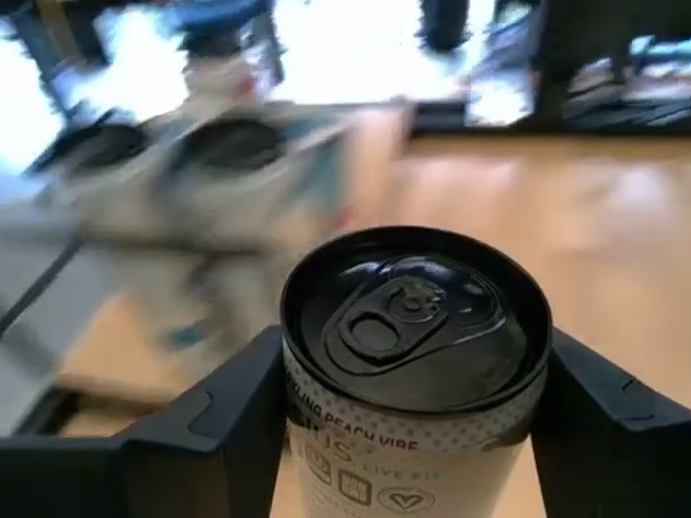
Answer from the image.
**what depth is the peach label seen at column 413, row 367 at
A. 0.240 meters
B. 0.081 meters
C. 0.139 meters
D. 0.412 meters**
B. 0.081 meters

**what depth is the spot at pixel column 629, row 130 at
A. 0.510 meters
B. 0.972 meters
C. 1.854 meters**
A. 0.510 meters

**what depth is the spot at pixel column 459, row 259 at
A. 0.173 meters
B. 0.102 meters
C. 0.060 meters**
B. 0.102 meters

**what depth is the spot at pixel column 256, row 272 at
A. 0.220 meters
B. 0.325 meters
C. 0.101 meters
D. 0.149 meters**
A. 0.220 meters

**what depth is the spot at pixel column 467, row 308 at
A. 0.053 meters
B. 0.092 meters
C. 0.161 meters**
B. 0.092 meters

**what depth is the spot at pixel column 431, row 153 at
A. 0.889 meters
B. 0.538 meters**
B. 0.538 meters

